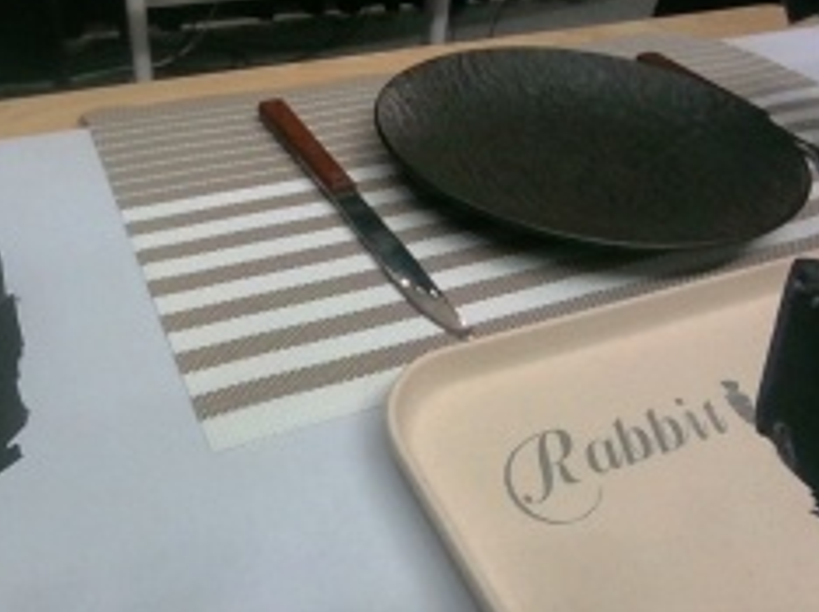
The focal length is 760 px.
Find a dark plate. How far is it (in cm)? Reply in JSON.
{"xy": [586, 145], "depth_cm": 39.8}
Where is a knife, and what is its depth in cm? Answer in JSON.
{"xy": [400, 264], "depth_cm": 31.9}
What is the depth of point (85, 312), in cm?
29.3
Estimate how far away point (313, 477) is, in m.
0.235
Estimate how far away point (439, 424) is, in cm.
24.9
